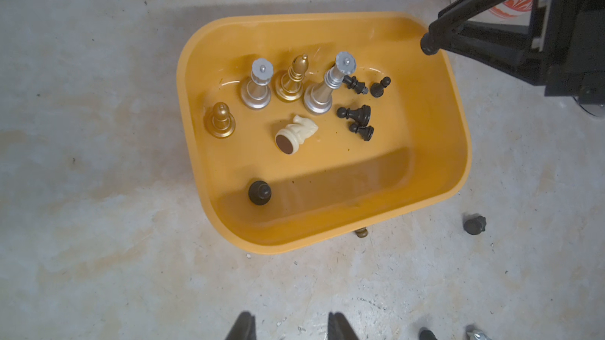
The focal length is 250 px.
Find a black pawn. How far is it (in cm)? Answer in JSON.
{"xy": [360, 115], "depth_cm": 26.2}
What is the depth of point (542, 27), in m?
0.139
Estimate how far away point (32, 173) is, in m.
0.194
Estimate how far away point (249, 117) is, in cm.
24.4
